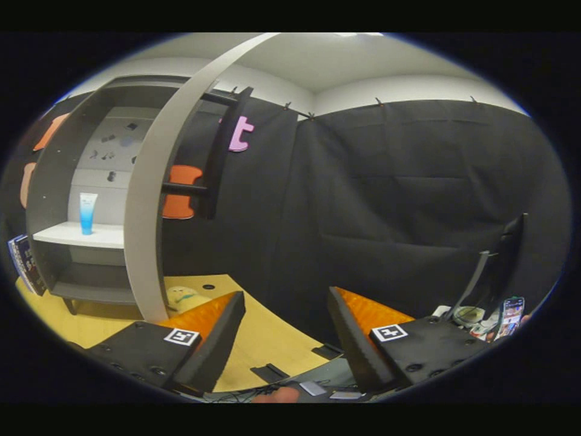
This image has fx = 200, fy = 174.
In terms of depth, which comes first from the camera: the spot at pixel (118, 243) or the spot at pixel (203, 309)?
Answer: spot at pixel (203, 309)
Tell me the distance from the camera to the spot at pixel (390, 319). [inches] Number only.
Answer: 3.3
How much farther than the spot at pixel (378, 343) is the spot at pixel (195, 311) from the camera, in inches? Number only.
Answer: 1.5
how far apart the spot at pixel (354, 324) and the spot at pixel (195, 311)
[inches] Number only.
Answer: 3.7
How far are the spot at pixel (118, 243) and the spot at pixel (417, 323) from each other, in inches? Number only.
Answer: 23.6
How far does the spot at pixel (417, 323) lie from the point of view of this shot, in inches? Number only.
Answer: 2.7
Camera distance of the spot at pixel (354, 324), in inches? Number only.
Answer: 3.4
